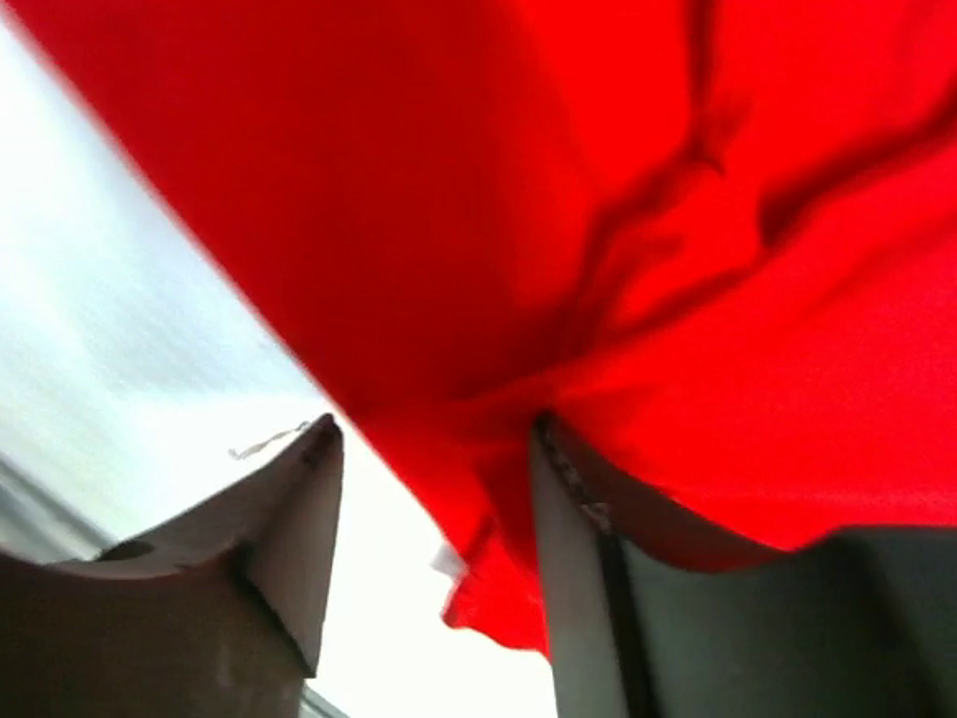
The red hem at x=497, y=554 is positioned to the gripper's right.
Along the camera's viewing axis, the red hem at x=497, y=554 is 17.1 cm out.
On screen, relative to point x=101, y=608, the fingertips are higher.
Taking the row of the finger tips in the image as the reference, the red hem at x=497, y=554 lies below it.
